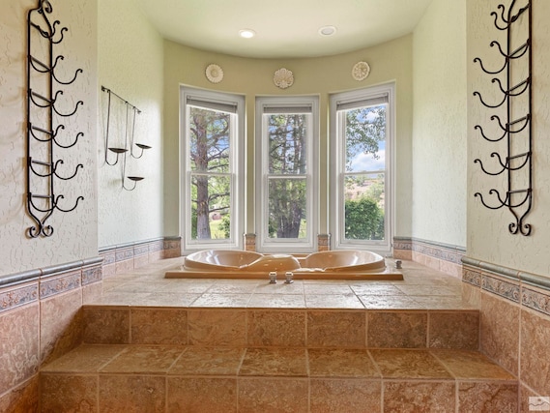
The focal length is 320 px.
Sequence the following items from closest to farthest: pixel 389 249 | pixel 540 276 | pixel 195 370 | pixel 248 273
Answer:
pixel 540 276, pixel 195 370, pixel 248 273, pixel 389 249

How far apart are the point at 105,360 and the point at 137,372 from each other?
0.20m

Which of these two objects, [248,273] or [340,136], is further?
[340,136]

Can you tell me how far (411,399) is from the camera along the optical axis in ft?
4.08

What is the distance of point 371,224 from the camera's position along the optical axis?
3.30 meters

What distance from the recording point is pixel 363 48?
3.25 m

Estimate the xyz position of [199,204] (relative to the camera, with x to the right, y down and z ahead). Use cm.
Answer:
(-78, -2, 338)

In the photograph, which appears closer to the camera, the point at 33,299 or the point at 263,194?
the point at 33,299

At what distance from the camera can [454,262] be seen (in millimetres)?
2293

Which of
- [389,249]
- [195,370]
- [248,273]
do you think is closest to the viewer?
[195,370]

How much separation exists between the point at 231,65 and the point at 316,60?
90 cm

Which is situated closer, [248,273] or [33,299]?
[33,299]

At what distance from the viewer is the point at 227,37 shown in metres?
3.04

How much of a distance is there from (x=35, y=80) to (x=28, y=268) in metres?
0.74

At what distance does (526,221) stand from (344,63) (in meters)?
2.66

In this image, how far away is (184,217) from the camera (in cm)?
328

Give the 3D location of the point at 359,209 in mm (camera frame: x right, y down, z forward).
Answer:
(884, 30, 3387)

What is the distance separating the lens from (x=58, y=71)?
4.65 feet

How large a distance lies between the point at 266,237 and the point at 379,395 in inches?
91.8

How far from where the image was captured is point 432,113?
263cm

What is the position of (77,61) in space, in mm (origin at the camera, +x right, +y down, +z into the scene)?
(-926, -681, 1530)

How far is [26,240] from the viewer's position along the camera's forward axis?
49.4 inches

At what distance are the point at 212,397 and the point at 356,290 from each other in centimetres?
100
